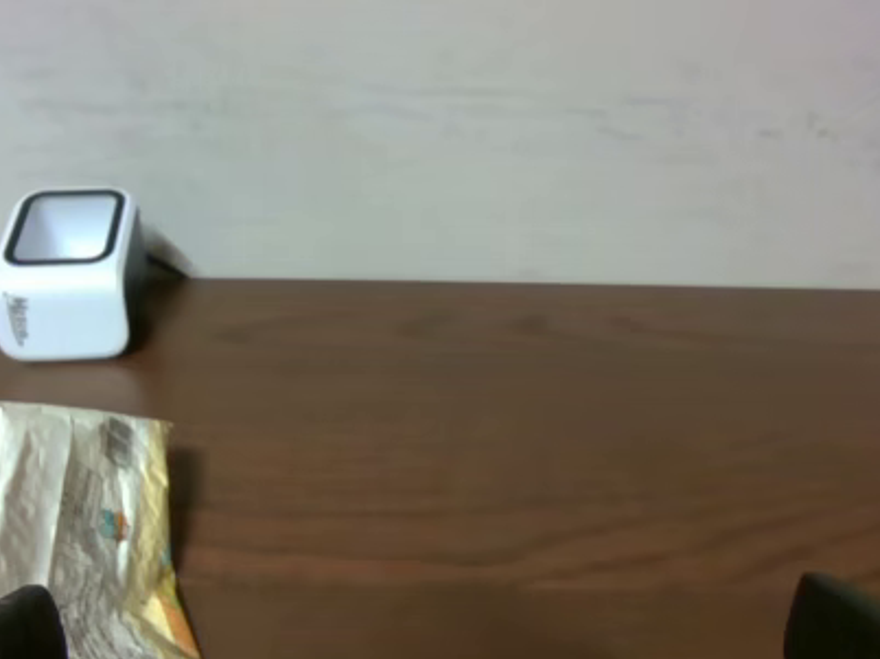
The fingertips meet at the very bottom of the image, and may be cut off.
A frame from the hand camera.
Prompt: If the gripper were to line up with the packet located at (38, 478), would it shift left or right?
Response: left

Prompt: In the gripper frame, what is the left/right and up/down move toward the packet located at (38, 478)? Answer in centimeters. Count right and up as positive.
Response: (-14.2, -6.9)

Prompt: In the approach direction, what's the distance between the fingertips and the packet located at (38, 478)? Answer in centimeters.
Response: 15.5

